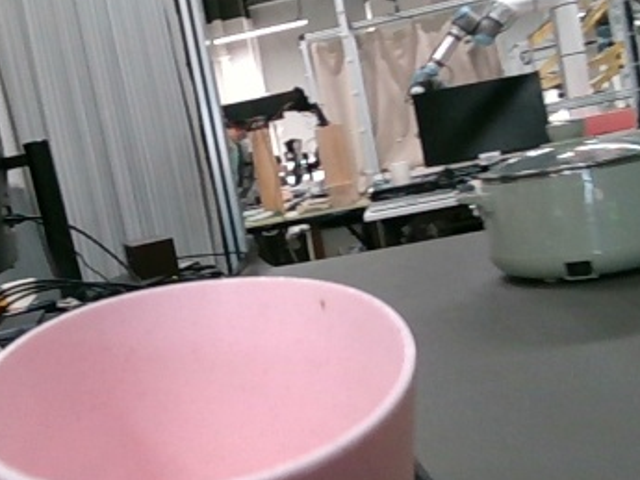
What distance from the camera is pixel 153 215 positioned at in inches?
108.09

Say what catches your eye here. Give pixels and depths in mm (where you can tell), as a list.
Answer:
- pink cup (192, 477)
- pot (590, 208): 842 mm

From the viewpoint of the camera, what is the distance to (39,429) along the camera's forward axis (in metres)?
0.120

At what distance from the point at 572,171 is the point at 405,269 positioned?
43.6 cm

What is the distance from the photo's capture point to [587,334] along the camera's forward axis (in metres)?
0.674

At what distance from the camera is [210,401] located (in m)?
0.144

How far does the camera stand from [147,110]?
2.705 m

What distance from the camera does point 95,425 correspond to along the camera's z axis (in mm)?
132

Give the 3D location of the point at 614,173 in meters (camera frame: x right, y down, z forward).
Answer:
(0.336, -0.077, 0.835)

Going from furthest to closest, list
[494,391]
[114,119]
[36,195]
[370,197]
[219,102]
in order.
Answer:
[370,197] → [114,119] → [219,102] → [36,195] → [494,391]

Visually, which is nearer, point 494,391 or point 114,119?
point 494,391

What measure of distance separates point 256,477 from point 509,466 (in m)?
0.396

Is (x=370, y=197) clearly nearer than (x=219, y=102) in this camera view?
No

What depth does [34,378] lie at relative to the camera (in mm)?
122

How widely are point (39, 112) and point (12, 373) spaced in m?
2.881

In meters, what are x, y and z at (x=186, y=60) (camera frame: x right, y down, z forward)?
(-0.290, -0.390, 1.537)

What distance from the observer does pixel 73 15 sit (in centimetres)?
270.9
